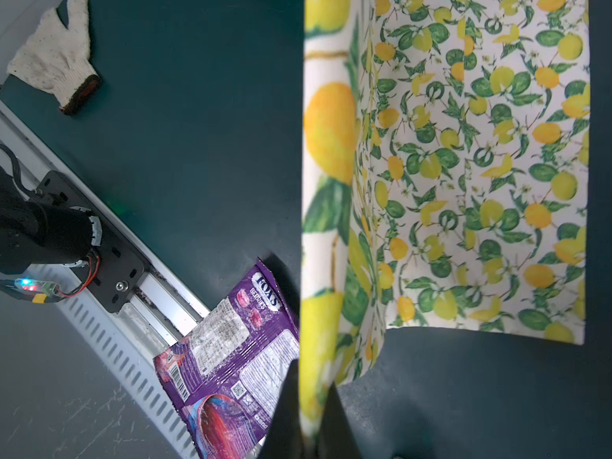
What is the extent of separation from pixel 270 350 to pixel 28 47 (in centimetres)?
55.2

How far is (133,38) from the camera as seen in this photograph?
367mm

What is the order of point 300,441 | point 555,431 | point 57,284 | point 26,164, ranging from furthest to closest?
point 26,164, point 57,284, point 555,431, point 300,441

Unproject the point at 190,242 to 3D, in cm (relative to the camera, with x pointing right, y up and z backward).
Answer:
(-14.0, -1.4, -31.9)

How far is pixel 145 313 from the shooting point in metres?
0.32

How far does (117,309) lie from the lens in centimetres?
31.6

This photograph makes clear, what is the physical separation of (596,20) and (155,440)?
0.63 metres

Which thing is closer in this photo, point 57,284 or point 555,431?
point 555,431

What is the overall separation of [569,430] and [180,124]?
1.662 ft

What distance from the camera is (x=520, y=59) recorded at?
0.23 metres

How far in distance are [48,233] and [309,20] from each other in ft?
1.05

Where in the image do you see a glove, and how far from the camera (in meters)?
(53, 57), 0.377 meters

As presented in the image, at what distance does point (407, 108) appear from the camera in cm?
24.3

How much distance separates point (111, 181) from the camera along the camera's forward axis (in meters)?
0.35

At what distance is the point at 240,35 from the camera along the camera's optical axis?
337 millimetres

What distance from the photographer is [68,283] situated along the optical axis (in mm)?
335

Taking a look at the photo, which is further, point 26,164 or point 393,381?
point 26,164

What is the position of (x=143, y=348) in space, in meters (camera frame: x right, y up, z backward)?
(-0.192, -0.132, -0.314)
